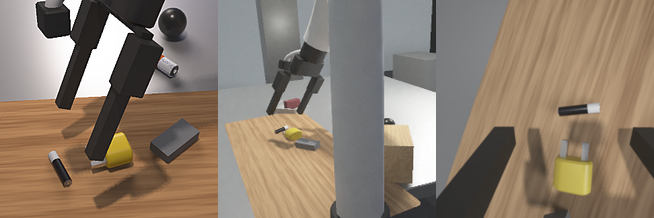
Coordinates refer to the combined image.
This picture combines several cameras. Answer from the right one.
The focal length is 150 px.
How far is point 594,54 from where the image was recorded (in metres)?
0.170

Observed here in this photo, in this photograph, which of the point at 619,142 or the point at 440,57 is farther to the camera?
the point at 440,57

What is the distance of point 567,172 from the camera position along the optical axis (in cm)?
14.4

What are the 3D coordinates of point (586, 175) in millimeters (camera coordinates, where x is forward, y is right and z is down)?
(140, 39, 62)

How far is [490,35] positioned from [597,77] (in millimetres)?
161

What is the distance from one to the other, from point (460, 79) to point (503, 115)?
0.292 feet

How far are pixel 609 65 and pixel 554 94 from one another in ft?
0.225

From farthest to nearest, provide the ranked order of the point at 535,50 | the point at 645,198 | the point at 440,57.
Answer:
1. the point at 440,57
2. the point at 535,50
3. the point at 645,198

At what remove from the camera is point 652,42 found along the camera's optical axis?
15.1cm

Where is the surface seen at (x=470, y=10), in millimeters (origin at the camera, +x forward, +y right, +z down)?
(238, -110, -146)

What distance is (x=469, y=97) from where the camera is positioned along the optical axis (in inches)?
8.75

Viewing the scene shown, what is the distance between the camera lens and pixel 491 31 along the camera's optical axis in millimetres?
221

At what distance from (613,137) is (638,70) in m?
0.074

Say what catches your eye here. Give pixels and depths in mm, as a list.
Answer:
- battery (579, 109): 159 mm
- charger (573, 171): 142 mm

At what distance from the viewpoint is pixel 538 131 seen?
0.600 ft

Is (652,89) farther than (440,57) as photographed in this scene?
No

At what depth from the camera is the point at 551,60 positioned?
0.187 meters

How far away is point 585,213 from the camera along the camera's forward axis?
6.17 inches
